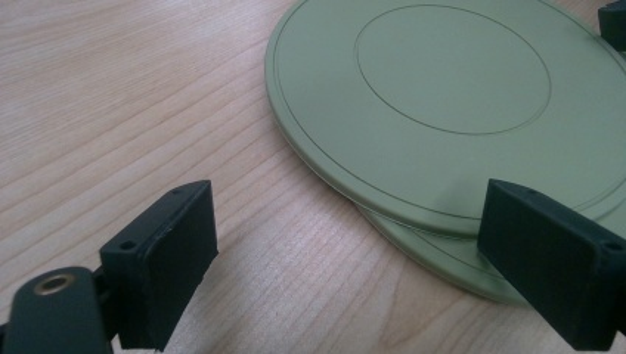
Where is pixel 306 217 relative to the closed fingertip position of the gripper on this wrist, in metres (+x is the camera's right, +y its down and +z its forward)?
(-0.012, 0.007, 0.003)

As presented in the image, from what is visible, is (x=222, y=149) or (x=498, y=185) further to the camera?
(x=222, y=149)

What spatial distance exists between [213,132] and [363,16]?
0.295ft

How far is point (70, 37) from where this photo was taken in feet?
0.535

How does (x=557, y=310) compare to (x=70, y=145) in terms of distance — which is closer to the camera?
(x=557, y=310)

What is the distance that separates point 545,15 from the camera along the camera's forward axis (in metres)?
0.159

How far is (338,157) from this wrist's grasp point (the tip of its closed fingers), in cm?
1.5

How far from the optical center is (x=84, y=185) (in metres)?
0.120

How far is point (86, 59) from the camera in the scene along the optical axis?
0.155 m

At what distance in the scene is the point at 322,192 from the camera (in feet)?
0.400

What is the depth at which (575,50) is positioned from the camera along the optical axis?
142 millimetres

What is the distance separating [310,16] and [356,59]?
0.038 m

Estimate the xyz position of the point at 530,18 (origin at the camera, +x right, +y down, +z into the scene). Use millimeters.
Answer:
(107, -79, 157)

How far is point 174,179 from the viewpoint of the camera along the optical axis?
0.402 feet

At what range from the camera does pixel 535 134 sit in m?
0.109

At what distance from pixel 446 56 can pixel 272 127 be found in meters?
0.080

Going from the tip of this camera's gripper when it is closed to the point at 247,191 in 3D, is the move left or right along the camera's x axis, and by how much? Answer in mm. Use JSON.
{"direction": "left", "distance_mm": 34}

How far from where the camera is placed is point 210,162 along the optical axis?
0.416 ft

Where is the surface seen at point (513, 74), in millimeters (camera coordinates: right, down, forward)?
(82, -42, 130)

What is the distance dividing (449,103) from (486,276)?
6.1 centimetres

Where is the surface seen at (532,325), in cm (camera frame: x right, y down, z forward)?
(6.9, 4.7, 10.0)

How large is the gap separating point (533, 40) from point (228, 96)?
142 mm

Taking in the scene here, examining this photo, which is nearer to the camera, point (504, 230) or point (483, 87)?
point (504, 230)

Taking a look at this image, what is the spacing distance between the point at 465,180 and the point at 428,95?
0.128 ft

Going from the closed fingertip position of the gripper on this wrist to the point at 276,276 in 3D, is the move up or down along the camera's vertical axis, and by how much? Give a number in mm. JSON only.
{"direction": "down", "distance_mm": 25}

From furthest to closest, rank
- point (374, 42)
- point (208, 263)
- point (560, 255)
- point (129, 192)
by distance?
point (374, 42), point (129, 192), point (208, 263), point (560, 255)

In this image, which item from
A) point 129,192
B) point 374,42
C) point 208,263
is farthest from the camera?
point 374,42
